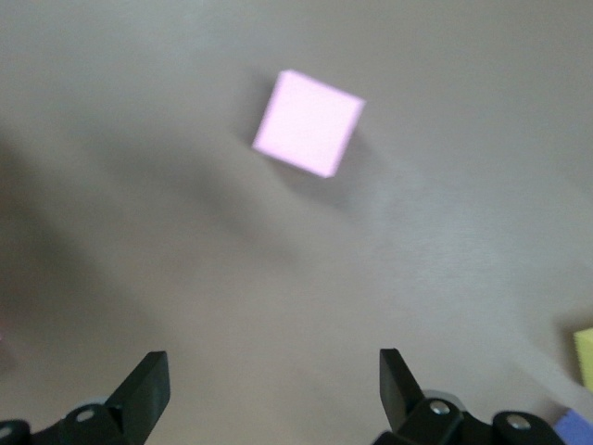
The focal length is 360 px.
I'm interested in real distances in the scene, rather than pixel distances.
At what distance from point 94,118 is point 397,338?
344mm

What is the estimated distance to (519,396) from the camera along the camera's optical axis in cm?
35.1

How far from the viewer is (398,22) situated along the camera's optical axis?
0.31 metres

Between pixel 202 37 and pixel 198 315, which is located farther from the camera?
pixel 198 315

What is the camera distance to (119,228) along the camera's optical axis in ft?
1.08

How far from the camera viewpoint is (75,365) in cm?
34.8

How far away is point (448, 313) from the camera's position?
0.34 meters

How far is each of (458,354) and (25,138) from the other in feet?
1.47

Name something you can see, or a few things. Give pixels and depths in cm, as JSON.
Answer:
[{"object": "loose pink cube", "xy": [309, 122], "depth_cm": 26.0}]

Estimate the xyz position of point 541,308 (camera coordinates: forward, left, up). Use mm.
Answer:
(339, -232, -80)

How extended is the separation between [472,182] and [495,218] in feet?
0.13

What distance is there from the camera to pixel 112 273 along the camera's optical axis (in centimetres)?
33.5

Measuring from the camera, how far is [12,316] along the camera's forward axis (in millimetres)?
341

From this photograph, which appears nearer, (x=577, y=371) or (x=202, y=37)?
(x=202, y=37)

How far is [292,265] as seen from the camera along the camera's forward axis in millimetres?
335

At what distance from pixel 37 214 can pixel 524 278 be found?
45.6 centimetres

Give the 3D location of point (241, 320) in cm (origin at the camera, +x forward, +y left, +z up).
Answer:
(34.2, 5.5, -9.2)
